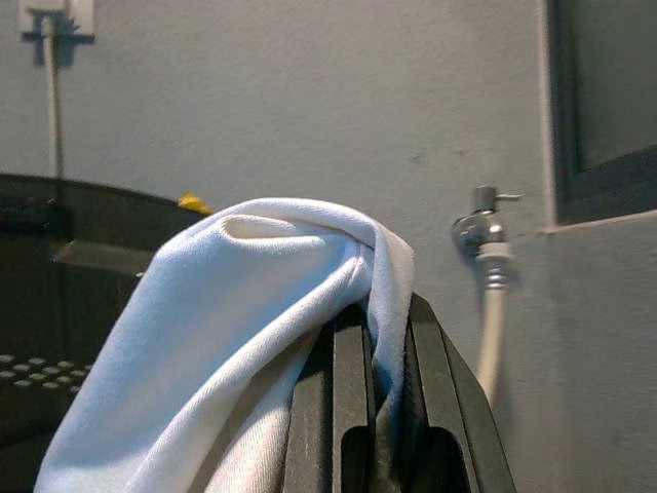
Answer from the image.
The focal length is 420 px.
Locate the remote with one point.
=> I can't see the remote here.
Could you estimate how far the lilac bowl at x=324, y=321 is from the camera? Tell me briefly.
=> This image doesn't seem to have a lilac bowl in it.
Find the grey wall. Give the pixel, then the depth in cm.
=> x=309, y=103, 50.5 centimetres
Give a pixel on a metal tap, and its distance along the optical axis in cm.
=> x=481, y=231, 46.6 centimetres
